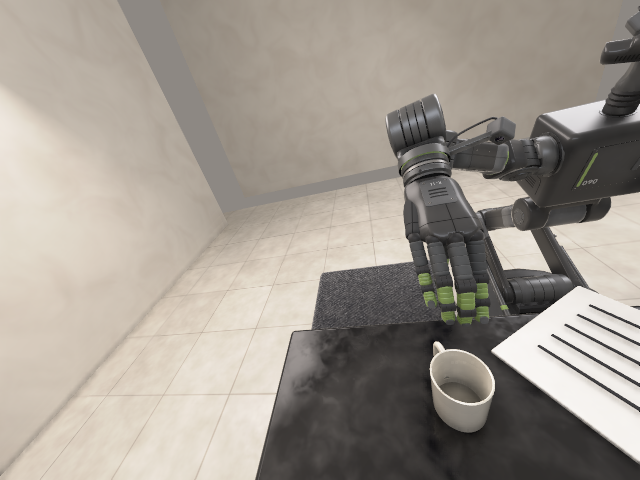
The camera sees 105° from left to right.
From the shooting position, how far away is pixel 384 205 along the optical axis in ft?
9.609

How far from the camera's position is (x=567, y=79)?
128.45 inches

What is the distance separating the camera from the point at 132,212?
2.265 metres

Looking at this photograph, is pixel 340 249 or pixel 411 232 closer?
pixel 411 232

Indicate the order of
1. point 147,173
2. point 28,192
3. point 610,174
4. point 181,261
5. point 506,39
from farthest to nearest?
point 506,39 → point 181,261 → point 147,173 → point 28,192 → point 610,174

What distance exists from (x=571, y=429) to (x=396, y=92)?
160.43 inches

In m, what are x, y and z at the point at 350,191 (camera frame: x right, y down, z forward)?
(0.449, -0.713, 3.602)

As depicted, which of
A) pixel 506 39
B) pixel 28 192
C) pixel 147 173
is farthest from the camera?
pixel 506 39

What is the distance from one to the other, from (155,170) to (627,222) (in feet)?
13.283

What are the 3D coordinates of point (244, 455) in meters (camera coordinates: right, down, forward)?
(-0.344, 0.982, 1.116)

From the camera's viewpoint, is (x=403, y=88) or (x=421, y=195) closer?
(x=421, y=195)

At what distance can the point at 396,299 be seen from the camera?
38.48 inches

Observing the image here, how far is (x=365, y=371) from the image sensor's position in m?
0.511

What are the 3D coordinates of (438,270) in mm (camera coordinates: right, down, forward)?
(124, 32, 256)

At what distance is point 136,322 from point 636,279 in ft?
11.457

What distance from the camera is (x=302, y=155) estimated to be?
4183 mm

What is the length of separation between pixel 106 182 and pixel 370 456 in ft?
8.765

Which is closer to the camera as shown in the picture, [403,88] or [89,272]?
[89,272]

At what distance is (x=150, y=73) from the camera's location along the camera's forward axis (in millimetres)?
2716

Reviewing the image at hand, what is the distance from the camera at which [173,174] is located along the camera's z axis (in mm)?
2815

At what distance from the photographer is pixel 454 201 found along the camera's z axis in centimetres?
27.7

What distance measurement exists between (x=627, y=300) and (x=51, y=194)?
3.558 meters

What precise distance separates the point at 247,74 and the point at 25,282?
3.540 m
